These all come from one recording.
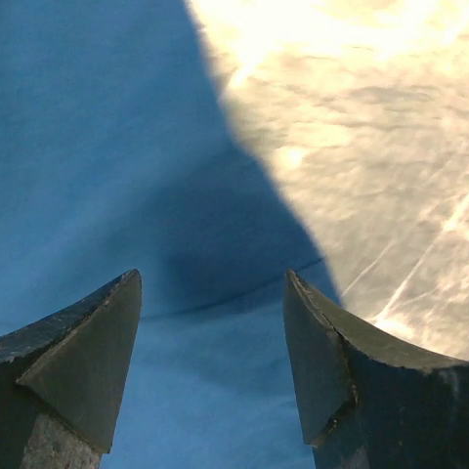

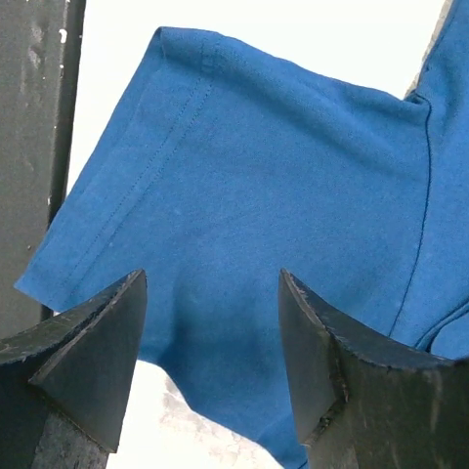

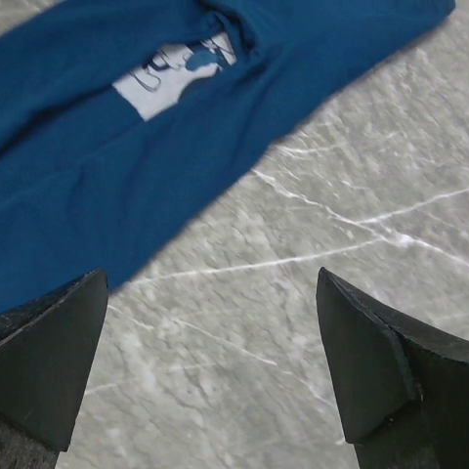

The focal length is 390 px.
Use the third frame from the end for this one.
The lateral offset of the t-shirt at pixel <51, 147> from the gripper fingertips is 62 millimeters to the left.
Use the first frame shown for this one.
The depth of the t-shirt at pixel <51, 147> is 149 millimeters.
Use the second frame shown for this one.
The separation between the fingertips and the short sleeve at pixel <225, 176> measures 58 millimeters.
